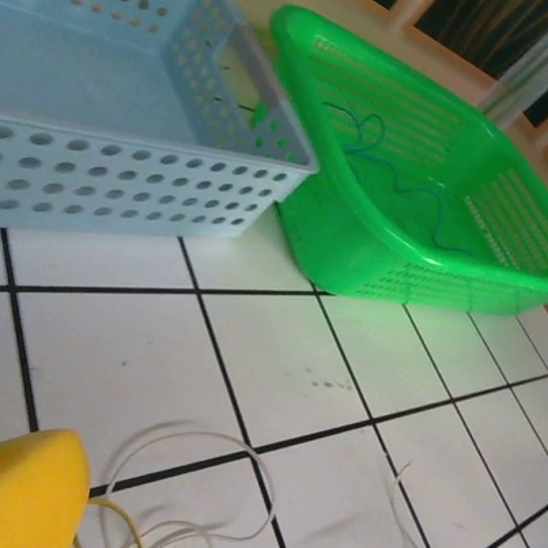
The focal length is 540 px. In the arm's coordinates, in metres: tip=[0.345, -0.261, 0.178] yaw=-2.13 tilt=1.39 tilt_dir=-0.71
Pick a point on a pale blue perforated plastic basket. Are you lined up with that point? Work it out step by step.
Pale blue perforated plastic basket: pixel (75, 104)
Going straight down, the gripper lands: below the picture
Error right in the picture ≈ -0.100 m
Error up in the picture ≈ 0.281 m
Picture right, in the arm's axes = (cos(yaw), sin(yaw)) = (cos(-2.13), sin(-2.13)) = (-0.531, -0.848)
Picture up, in the arm's axes = (-sin(yaw), cos(yaw)) = (0.848, -0.531)
Move = error right × picture right + error up × picture up = -0.100 × (-0.531, -0.848) + 0.281 × (0.848, -0.531) = (0.291, -0.064) m
New position = tip + move = (0.345, -0.261) + (0.291, -0.064) = (0.636, -0.325) m
Distance to move = √(0.291² + (-0.064)²) = 0.298 m
Lined up (within 0.02 m)? 0.298 ≥ 0.02, so no
